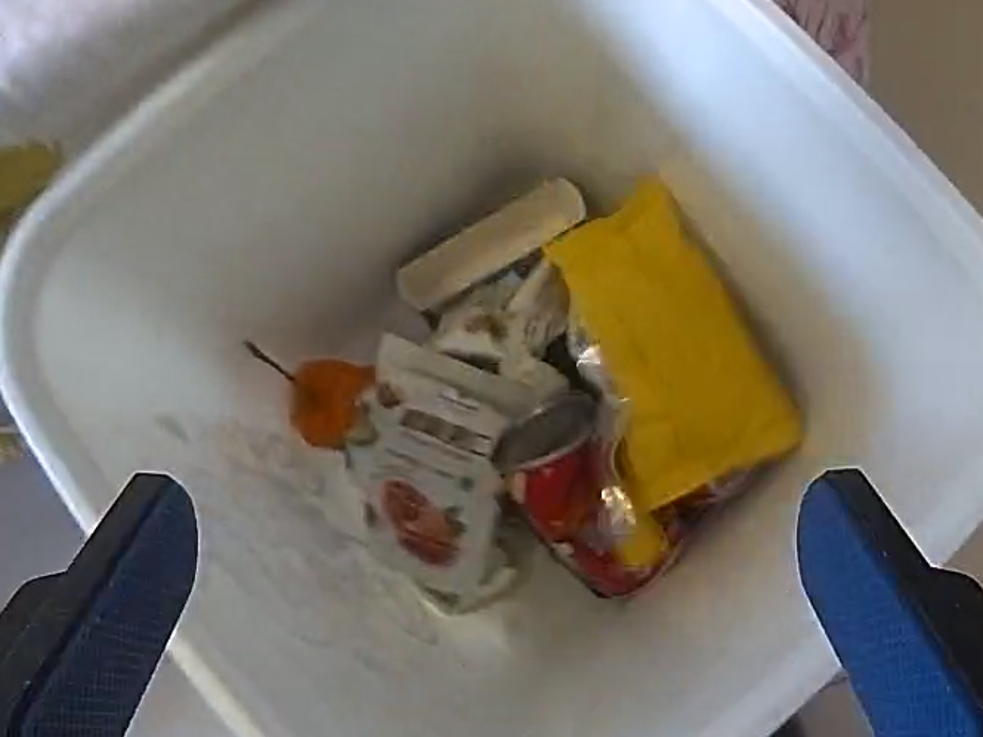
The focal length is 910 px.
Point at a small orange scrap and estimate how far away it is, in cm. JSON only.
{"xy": [328, 390], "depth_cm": 39.2}
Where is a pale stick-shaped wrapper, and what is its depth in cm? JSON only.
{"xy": [491, 240], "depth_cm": 42.1}
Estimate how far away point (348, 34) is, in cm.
25.8
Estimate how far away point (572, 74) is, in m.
0.340
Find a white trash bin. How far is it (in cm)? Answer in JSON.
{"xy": [844, 214], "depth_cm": 24.6}
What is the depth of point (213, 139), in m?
0.257
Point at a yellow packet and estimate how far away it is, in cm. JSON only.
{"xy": [680, 336], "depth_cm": 35.9}
